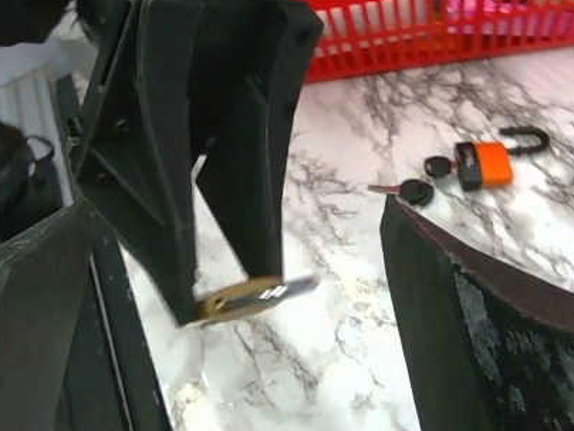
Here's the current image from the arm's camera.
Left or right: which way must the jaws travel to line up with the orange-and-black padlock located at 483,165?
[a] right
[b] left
[a] right
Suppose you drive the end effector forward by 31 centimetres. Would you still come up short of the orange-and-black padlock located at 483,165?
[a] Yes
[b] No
[b] No
